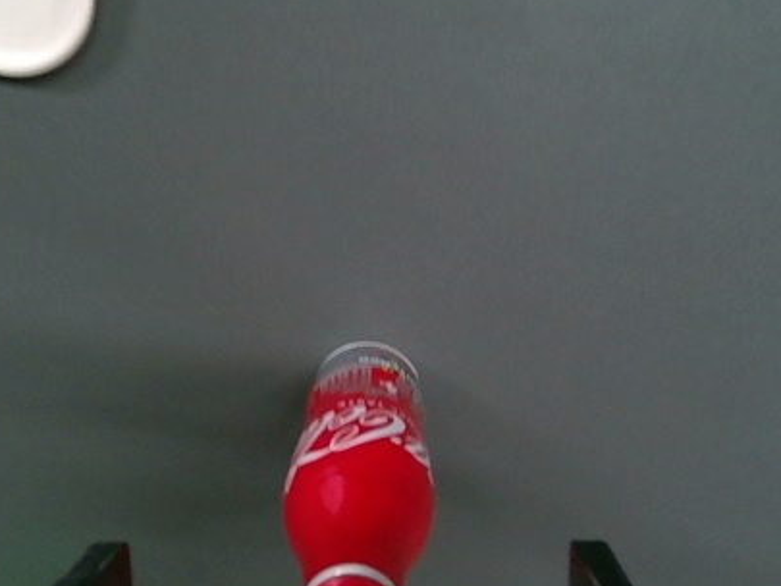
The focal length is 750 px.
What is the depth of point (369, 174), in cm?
34.5
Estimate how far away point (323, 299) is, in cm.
36.1
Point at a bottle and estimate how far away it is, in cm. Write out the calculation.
Pixel: (361, 492)
Opposite edges: (286, 524), (430, 524)
Span in pixels = 430 - 286 = 144 px
True span ≈ 4.8 cm
Distance = focal length × true span / span in pixels = 750 × 4.8 / 144 = 25.0 cm
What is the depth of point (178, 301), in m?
0.359
